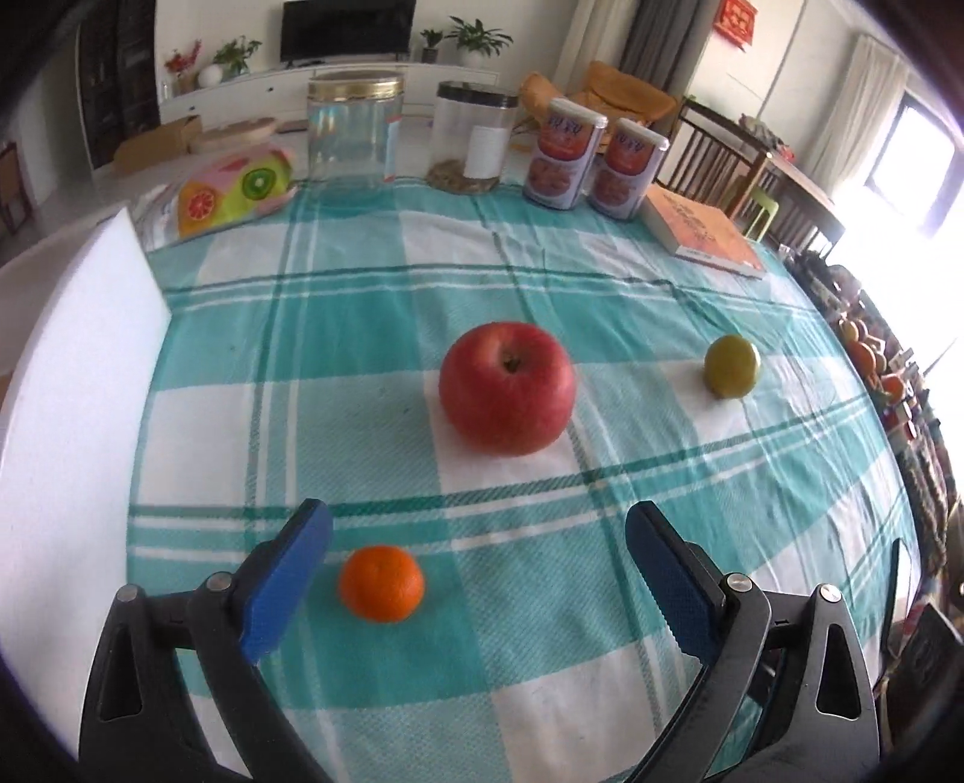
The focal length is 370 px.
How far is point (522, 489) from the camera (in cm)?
18.8
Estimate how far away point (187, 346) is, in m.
0.192
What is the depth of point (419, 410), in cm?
20.2
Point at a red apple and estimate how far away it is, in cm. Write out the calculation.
Location: (507, 379)
Endpoints: (439, 389), (575, 389)
Size in the image = 575 − 439 = 136 px
Real size ≈ 6.3 cm
Depth = focal length × real size ÷ size in the image = 370 × 6.3 ÷ 136 = 17.1 cm
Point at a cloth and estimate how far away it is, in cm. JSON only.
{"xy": [537, 662], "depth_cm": 14.0}
